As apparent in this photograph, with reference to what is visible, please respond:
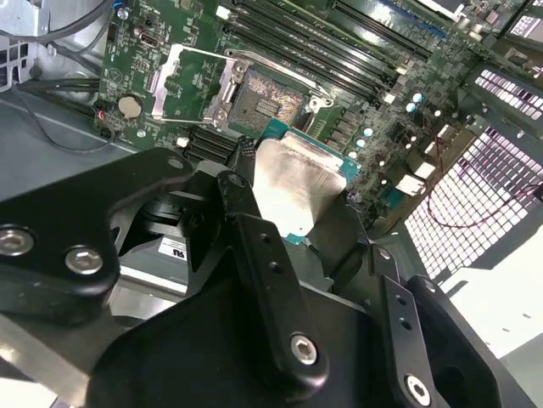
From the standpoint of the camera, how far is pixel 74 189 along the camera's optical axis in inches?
2.89

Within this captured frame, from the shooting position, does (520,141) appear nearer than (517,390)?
No

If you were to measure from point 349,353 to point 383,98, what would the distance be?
9.76 inches

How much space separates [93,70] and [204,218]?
10.40 inches

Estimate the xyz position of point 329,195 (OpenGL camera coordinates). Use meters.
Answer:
(0.027, 0.003, -0.150)

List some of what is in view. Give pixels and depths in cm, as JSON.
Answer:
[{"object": "cpu", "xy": [297, 182], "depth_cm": 14.6}]

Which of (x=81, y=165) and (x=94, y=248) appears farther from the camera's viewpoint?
(x=81, y=165)

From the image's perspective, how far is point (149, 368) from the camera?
2.10 inches

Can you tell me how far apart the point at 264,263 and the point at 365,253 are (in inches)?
2.16

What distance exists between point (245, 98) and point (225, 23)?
60 millimetres

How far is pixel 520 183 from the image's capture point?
22.4 centimetres

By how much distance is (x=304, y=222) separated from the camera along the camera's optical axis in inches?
6.13

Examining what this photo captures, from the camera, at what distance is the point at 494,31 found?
0.251 meters

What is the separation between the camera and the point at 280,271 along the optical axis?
7.9 cm

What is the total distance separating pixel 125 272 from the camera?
0.216 m

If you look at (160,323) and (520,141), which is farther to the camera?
(520,141)

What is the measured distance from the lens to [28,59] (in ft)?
0.948

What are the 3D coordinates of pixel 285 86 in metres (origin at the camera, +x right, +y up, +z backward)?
(0.013, 0.099, -0.288)
